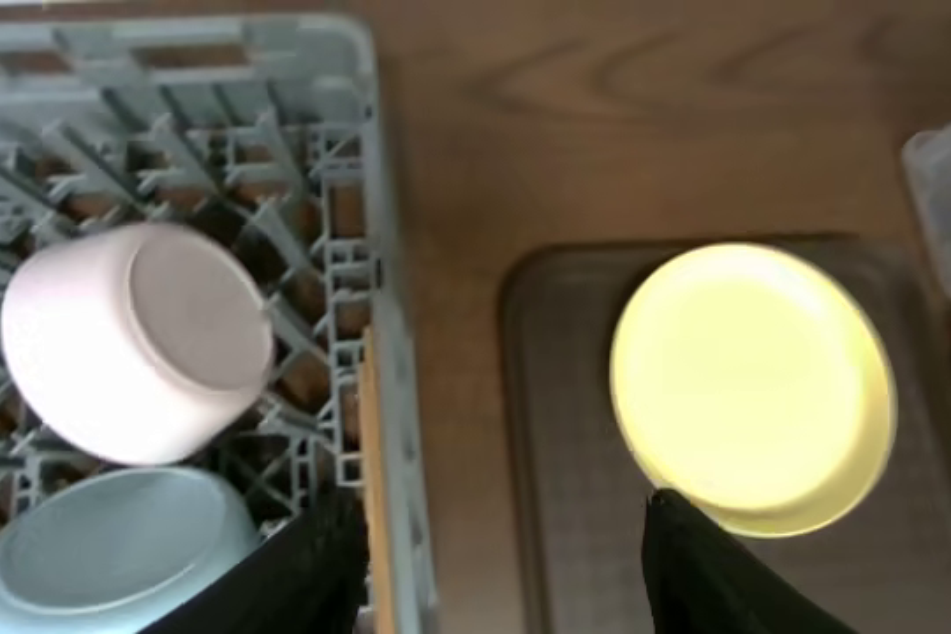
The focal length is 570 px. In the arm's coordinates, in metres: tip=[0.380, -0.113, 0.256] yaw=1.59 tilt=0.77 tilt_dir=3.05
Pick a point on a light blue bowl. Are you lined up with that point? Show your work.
Light blue bowl: at (92, 566)
Going straight down, the gripper lands at: (447, 504)
Gap right in the picture ≈ -0.140 m
Gap up in the picture ≈ -0.023 m
Picture right, in the arm's axes = (cos(yaw), sin(yaw)) = (cos(1.59), sin(1.59)) = (-0.019, 1.000)
Picture up, in the arm's axes = (-sin(yaw), cos(yaw)) = (-1.000, -0.019)
Move = gap right * picture right + gap up * picture up = -0.140 * (-0.019, 1.000) + (-0.023) * (-1.000, -0.019) = (0.026, -0.140) m
Goal = tip + move = (0.380, -0.113) + (0.026, -0.140) = (0.406, -0.253) m
Length of the move = sqrt(0.026^2 + (-0.140)^2) = 0.142 m
Lined up (within 0.02 m)? 0.142 >= 0.02, so no
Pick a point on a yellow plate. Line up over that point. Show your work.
Yellow plate: at (752, 393)
Going straight down, the gripper lands at: (447, 504)
Gap right in the picture ≈ 0.197 m
Gap up in the picture ≈ 0.070 m
Picture right, in the arm's axes = (cos(yaw), sin(yaw)) = (cos(1.59), sin(1.59)) = (-0.019, 1.000)
Picture up, in the arm's axes = (-sin(yaw), cos(yaw)) = (-1.000, -0.019)
Move = gap right * picture right + gap up * picture up = 0.197 * (-0.019, 1.000) + 0.070 * (-1.000, -0.019) = (-0.074, 0.196) m
Goal = tip + move = (0.380, -0.113) + (-0.074, 0.196) = (0.306, 0.083) m
Length of the move = sqrt((-0.074)^2 + 0.196^2) = 0.210 m
Lined up already (within 0.02 m)? 0.210 >= 0.02, so no
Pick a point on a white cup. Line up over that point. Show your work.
White cup: at (138, 333)
Going straight down, the gripper lands at: (447, 504)
Gap right in the picture ≈ -0.131 m
Gap up in the picture ≈ 0.066 m
Picture right, in the arm's axes = (cos(yaw), sin(yaw)) = (cos(1.59), sin(1.59)) = (-0.019, 1.000)
Picture up, in the arm's axes = (-sin(yaw), cos(yaw)) = (-1.000, -0.019)
Move = gap right * picture right + gap up * picture up = -0.131 * (-0.019, 1.000) + 0.066 * (-1.000, -0.019) = (-0.064, -0.132) m
Goal = tip + move = (0.380, -0.113) + (-0.064, -0.132) = (0.316, -0.245) m
Length of the move = sqrt((-0.064)^2 + (-0.132)^2) = 0.147 m
Lined up already (within 0.02 m)? 0.147 >= 0.02, so no
